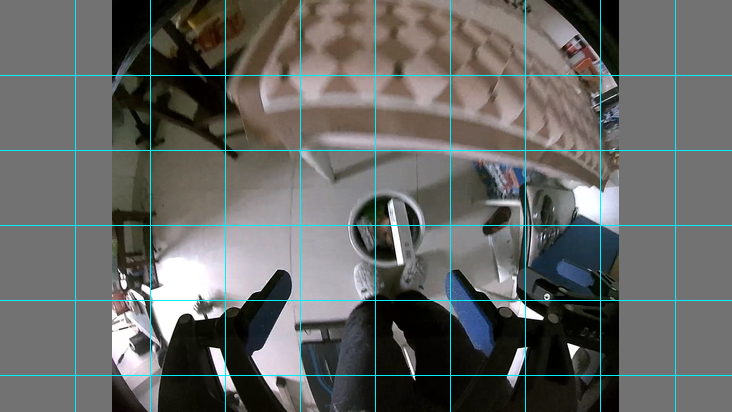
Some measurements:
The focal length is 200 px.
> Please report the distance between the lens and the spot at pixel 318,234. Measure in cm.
The spot at pixel 318,234 sits about 88.3 cm away.
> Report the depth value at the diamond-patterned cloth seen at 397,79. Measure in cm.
That's 15.7 cm.
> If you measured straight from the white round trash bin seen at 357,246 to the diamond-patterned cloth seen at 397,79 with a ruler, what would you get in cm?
They're about 53.0 cm apart.
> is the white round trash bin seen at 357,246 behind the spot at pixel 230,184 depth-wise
No.
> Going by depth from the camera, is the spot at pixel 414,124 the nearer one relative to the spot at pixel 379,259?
Yes.
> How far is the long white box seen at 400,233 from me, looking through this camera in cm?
Roughly 60.6 cm.
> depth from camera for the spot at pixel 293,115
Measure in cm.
It's 18.3 cm away.
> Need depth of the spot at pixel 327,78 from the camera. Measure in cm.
It's 15.3 cm away.
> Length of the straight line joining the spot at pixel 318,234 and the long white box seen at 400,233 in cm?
approx 43.1 cm
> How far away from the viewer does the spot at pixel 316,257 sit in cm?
Looks like 87.8 cm.
